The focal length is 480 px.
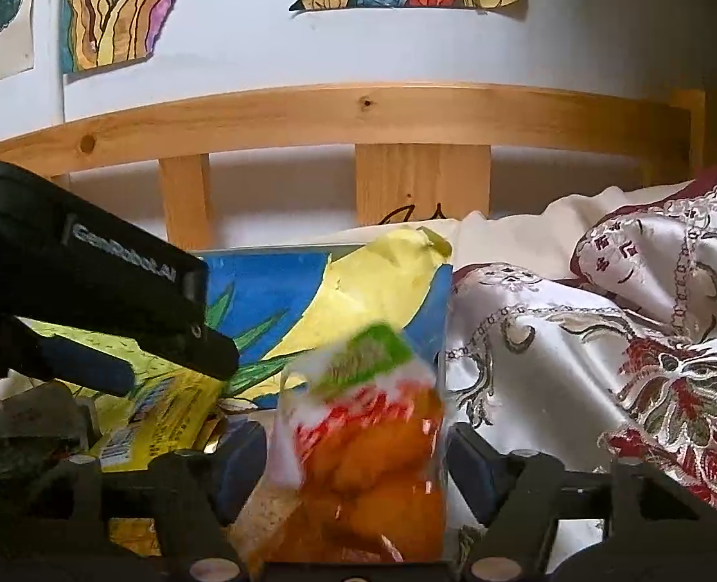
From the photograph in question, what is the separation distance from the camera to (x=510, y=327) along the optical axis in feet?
0.763

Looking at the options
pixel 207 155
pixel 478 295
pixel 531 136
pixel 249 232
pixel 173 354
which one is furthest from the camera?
pixel 249 232

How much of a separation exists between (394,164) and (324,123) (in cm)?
7.1

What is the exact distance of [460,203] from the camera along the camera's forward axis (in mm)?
414

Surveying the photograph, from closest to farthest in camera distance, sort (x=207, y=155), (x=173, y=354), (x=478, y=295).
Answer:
(x=173, y=354) < (x=478, y=295) < (x=207, y=155)

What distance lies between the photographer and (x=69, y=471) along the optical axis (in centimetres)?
7.6

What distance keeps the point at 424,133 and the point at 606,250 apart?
205mm

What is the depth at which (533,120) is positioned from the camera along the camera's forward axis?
381 mm

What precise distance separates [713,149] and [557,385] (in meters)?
0.335

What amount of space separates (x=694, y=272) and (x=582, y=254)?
7.4cm

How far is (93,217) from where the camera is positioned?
0.335 ft

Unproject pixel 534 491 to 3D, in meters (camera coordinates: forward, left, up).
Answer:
(0.077, -0.032, -0.036)

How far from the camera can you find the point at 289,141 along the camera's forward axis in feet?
1.334

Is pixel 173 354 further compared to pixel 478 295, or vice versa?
pixel 478 295

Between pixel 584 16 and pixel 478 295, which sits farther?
pixel 584 16

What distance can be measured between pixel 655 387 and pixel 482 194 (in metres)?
0.271

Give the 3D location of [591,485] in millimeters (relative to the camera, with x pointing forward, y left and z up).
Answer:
(79, -45, -37)

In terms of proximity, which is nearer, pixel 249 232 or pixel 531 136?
pixel 531 136

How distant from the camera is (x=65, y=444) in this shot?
7.23 inches

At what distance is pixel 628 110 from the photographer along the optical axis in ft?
1.211

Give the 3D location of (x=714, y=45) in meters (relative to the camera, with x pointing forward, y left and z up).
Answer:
(0.377, -0.399, 0.285)

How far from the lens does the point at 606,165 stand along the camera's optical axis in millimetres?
402

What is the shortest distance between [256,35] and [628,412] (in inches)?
18.32
